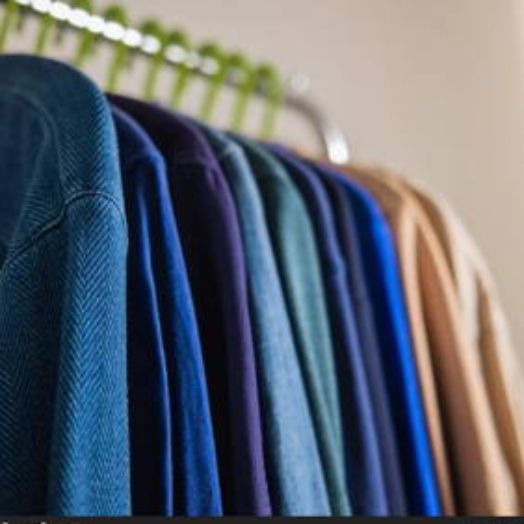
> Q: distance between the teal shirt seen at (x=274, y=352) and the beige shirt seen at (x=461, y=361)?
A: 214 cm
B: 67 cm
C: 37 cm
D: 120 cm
C
